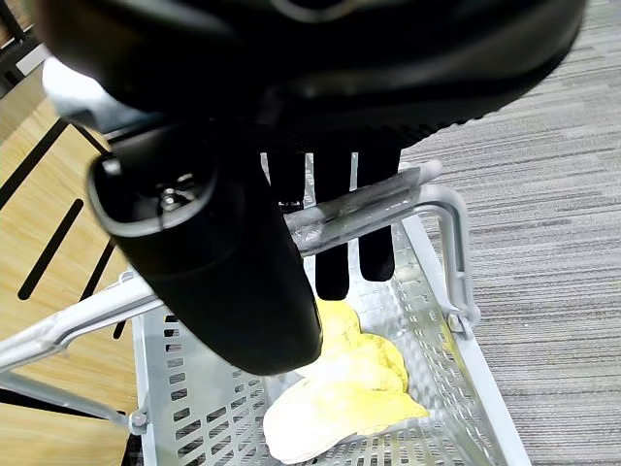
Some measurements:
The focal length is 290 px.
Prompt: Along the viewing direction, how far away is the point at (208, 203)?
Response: Around 6.1 centimeters.

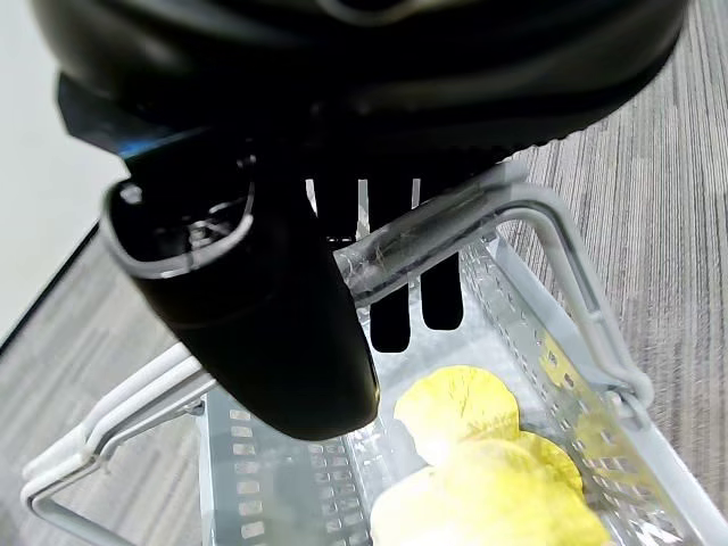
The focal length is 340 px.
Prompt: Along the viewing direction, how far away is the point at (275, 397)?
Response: Around 7.4 centimeters.

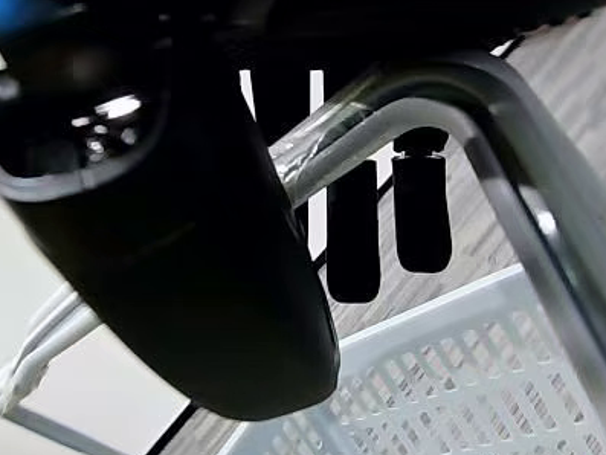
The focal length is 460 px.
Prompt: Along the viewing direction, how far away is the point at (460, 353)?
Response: Around 27.7 centimeters.

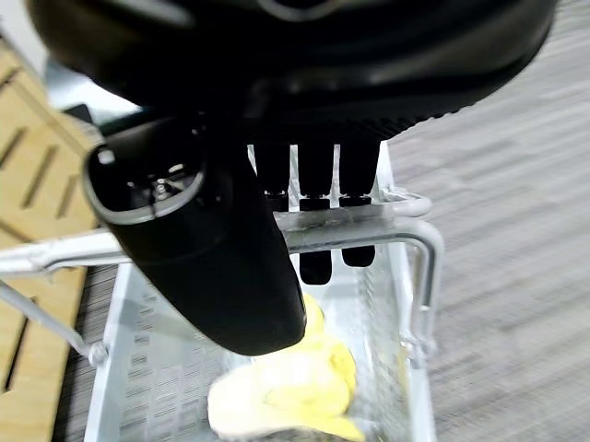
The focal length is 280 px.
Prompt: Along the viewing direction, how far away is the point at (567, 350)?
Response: Around 51.4 centimeters.

